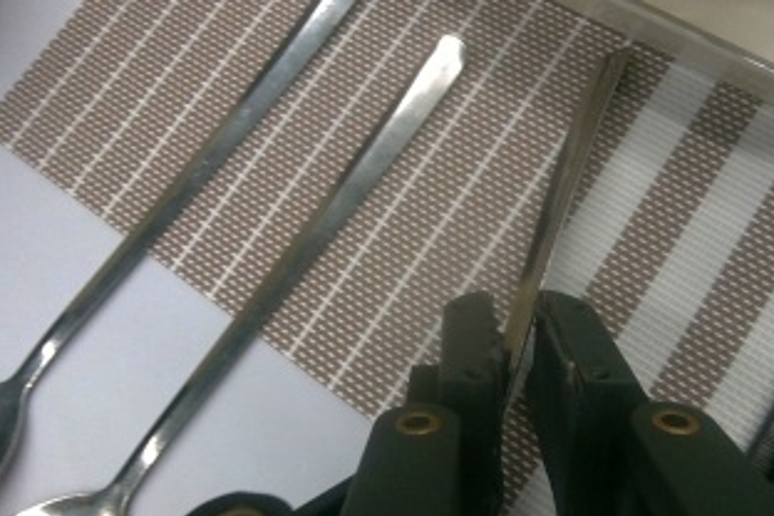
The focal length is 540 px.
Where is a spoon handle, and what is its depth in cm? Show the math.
Location: (388, 140)
Endpoints: (120, 499), (460, 44)
Span in the image = sqrt((460 - 120)^2 + (499 - 44)^2) = 568 px
True span: about 13.5 cm
Distance = focal length * true span / span in the image = 540 * 13.5 / 568 = 12.8 cm
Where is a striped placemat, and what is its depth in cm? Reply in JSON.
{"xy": [735, 194], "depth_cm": 12.2}
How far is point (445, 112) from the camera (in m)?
0.134
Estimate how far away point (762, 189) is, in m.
0.121
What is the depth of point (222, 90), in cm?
14.2
